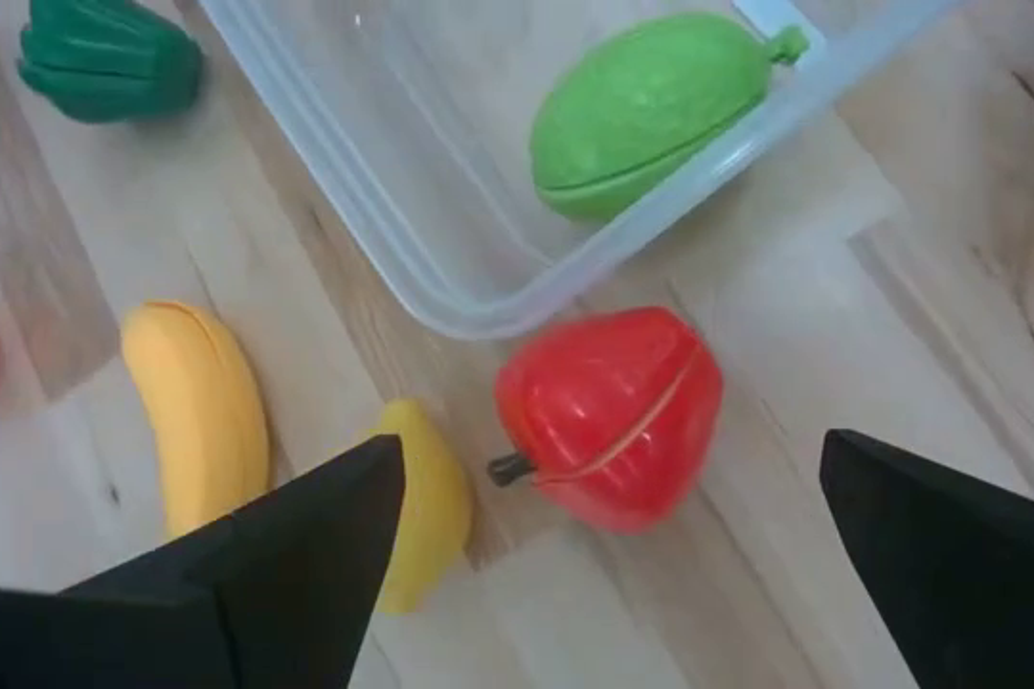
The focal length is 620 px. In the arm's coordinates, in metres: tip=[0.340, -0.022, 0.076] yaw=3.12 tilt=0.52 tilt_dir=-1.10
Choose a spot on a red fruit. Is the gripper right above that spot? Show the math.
Red fruit: at (609, 414)
Where the gripper would land: (647, 441)
Offset right in the picture ≈ -0.009 m
Offset up in the picture ≈ 0.006 m
Picture right, in the arm's axes = (cos(yaw), sin(yaw)) = (cos(3.12), sin(3.12)) = (-1.000, 0.022)
Picture up, in the arm's axes = (-sin(yaw), cos(yaw)) = (-0.022, -1.000)
Move = offset right * picture right + offset up * picture up = -0.009 * (-1.000, 0.022) + 0.006 * (-0.022, -1.000) = (0.009, -0.006) m
Target = tip + move = (0.340, -0.022) + (0.009, -0.006) = (0.349, -0.028) m
Distance to move = sqrt(0.009^2 + (-0.006)^2) = 0.011 m
Lined up (within 0.02 m)? 0.011 < 0.02, so yes
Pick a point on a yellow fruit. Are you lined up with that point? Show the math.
Yellow fruit: at (426, 502)
Where the gripper would land: (647, 441)
Offset right in the picture ≈ -0.066 m
Offset up in the picture ≈ -0.019 m
Picture right, in the arm's axes = (cos(yaw), sin(yaw)) = (cos(3.12), sin(3.12)) = (-1.000, 0.022)
Picture up, in the arm's axes = (-sin(yaw), cos(yaw)) = (-0.022, -1.000)
Move = offset right * picture right + offset up * picture up = -0.066 * (-1.000, 0.022) + (-0.019) * (-0.022, -1.000) = (0.066, 0.018) m
Target = tip + move = (0.340, -0.022) + (0.066, 0.018) = (0.406, -0.004) m
Distance to move = sqrt(0.066^2 + 0.018^2) = 0.068 m
Lined up (within 0.02 m)? 0.068 >= 0.02, so no
